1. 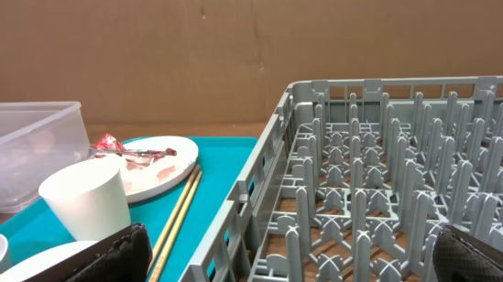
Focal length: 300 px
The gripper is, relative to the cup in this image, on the right.
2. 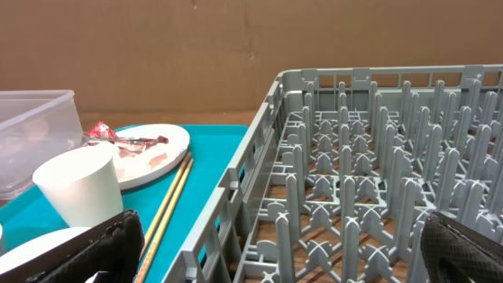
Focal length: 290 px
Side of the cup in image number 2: left.
